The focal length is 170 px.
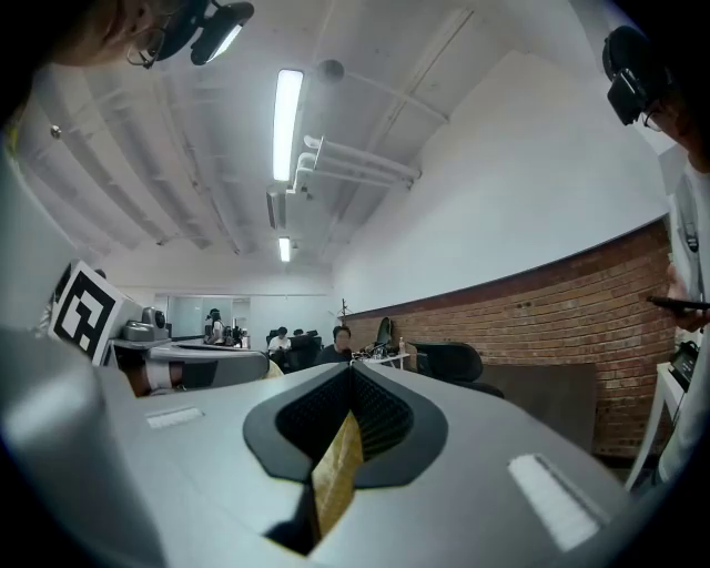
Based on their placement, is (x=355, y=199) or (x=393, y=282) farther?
(x=355, y=199)

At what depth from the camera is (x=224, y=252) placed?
4.267m

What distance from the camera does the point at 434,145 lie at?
1.448m

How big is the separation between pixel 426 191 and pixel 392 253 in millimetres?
940

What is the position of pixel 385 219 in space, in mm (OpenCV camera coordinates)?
(469, -946, 2458)

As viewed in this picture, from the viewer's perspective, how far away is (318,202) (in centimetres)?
204.5

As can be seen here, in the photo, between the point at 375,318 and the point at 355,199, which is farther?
the point at 375,318

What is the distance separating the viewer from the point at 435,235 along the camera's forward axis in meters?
1.584

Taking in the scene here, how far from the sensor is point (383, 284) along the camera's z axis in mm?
2535

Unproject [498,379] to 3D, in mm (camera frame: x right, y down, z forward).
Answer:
(951, 657, 807)

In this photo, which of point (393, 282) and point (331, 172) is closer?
point (331, 172)

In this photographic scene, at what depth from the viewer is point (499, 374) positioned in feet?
2.864

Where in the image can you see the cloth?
(335,475)

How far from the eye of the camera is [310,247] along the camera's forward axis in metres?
4.322

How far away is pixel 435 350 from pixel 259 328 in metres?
4.761

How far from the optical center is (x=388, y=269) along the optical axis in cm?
239.4

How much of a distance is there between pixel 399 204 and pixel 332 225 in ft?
5.229

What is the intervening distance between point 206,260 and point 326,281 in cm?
381.8
